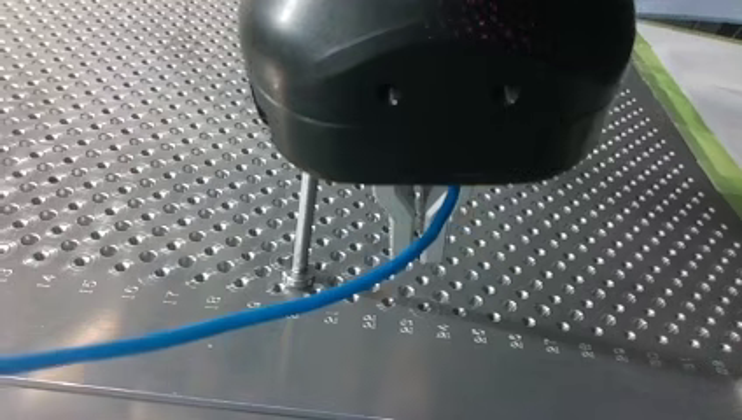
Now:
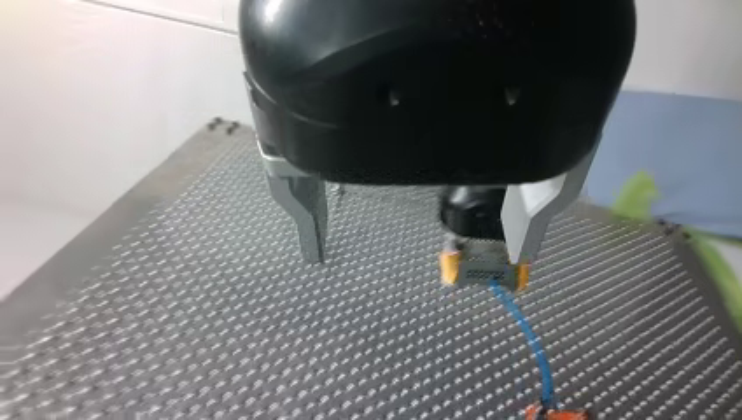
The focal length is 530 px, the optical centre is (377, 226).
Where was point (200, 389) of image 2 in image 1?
out of view
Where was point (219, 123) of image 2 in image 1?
out of view
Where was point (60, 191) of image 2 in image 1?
out of view
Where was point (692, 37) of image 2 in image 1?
out of view
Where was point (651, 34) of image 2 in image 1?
out of view
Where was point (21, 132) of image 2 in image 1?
out of view
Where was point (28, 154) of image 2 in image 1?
out of view
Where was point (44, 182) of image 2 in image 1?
out of view
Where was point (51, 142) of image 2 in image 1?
out of view
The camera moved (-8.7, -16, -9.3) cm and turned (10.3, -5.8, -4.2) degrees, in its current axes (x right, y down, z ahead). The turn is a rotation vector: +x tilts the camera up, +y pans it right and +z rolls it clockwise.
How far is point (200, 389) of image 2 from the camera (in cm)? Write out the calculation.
Same point in image 1: out of view, so can't triangulate
Depth ≈ 45.7 cm
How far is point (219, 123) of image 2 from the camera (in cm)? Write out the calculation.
Same point in image 1: out of view, so can't triangulate
Depth ≈ 91.4 cm
